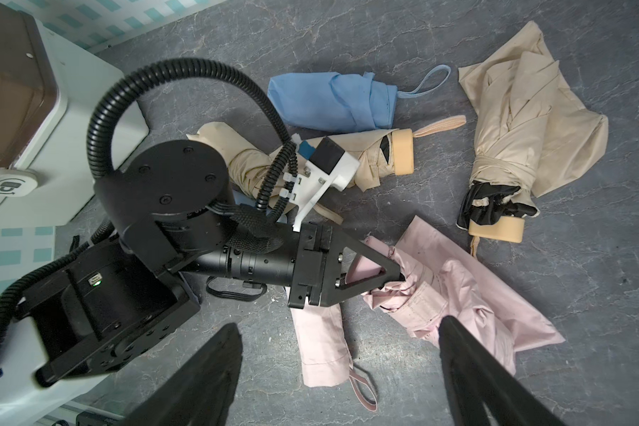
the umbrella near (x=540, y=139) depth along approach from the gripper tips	18.1cm
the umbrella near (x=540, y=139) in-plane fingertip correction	20.5cm to the right; 3.7cm up
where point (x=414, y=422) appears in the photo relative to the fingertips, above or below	below
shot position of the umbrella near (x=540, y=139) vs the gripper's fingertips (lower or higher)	higher
